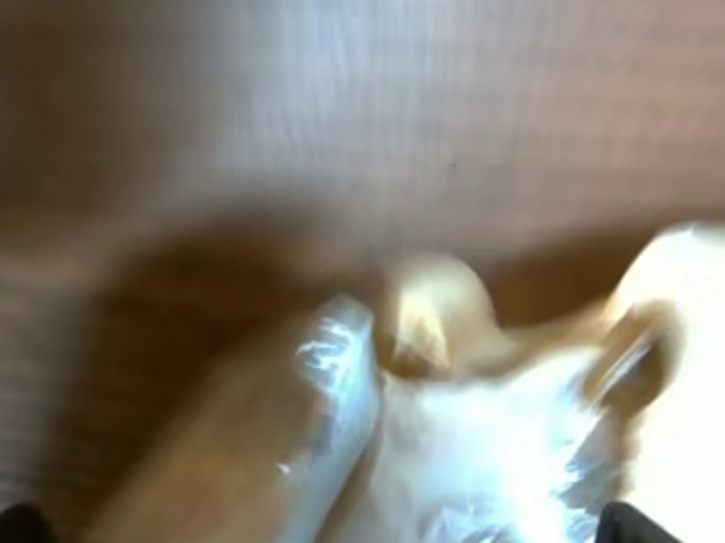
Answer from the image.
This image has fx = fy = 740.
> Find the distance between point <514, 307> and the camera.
5.9 in
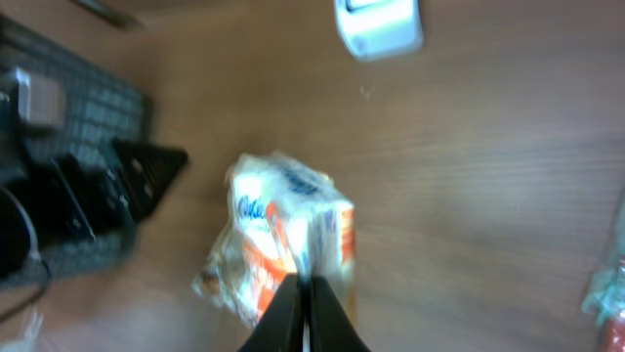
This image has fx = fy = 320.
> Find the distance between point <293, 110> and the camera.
18.8 in
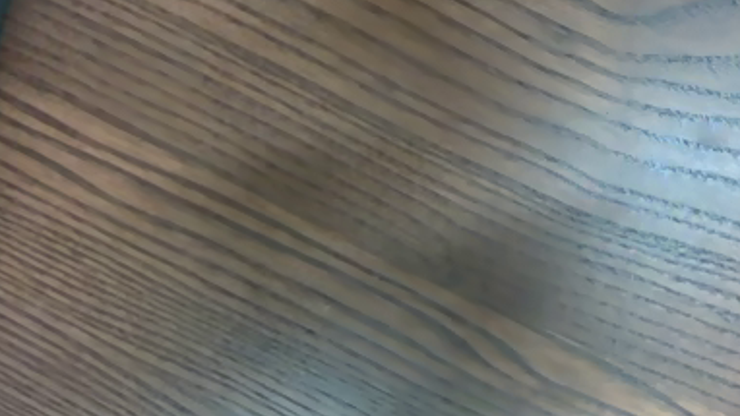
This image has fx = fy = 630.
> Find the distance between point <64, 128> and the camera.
8.7 in
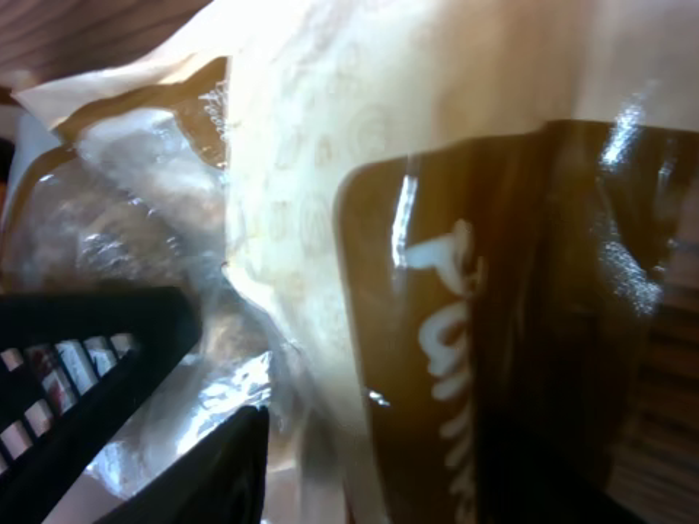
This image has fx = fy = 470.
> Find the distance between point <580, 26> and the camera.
3.1 in
